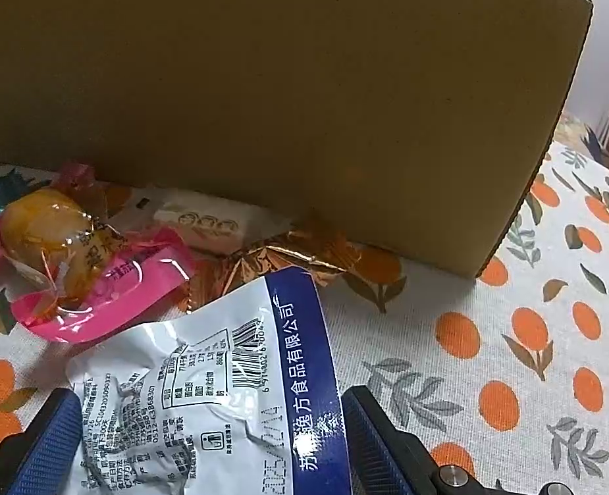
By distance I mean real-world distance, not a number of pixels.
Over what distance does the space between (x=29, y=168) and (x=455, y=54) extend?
223 millimetres

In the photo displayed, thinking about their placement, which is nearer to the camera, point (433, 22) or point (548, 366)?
point (433, 22)

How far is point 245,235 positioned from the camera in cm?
15.1

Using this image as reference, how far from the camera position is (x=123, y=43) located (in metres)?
0.126

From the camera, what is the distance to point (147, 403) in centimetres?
9.2

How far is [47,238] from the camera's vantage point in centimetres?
11.7

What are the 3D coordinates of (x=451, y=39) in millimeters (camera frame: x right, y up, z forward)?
(46, 60, 103)

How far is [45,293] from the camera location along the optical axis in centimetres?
11.2

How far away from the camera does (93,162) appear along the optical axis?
178mm

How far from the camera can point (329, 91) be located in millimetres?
127

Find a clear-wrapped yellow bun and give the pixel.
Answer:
(49, 234)

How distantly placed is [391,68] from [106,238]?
110 millimetres

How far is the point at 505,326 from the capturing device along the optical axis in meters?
0.153

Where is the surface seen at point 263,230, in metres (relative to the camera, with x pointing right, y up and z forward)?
(-0.016, 0.007, 0.155)

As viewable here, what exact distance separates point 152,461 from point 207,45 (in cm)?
12.9

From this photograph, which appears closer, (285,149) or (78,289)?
(78,289)

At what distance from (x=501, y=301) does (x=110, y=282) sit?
0.516 feet

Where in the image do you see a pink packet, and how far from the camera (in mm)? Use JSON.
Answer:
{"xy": [115, 293], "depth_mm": 123}

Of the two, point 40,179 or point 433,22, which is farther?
point 40,179
